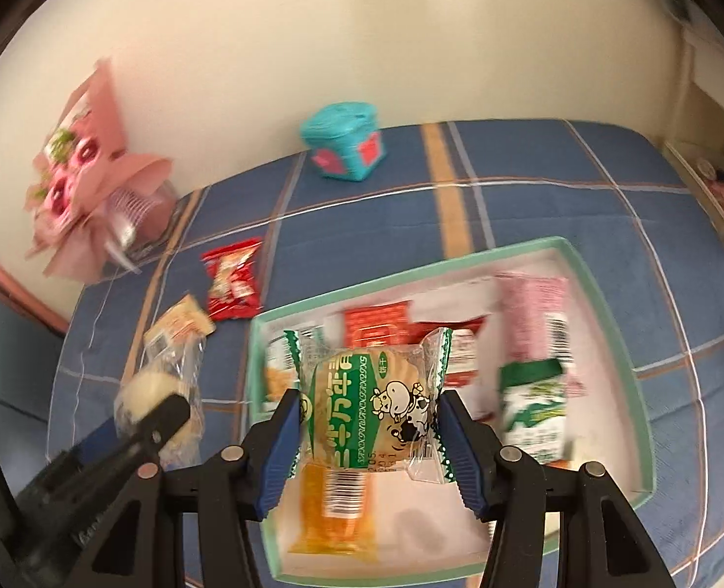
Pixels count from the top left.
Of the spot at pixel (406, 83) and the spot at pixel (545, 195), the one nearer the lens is the spot at pixel (545, 195).
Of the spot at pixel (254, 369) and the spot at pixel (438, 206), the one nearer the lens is the spot at pixel (254, 369).
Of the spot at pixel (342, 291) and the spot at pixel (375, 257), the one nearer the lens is the spot at pixel (342, 291).
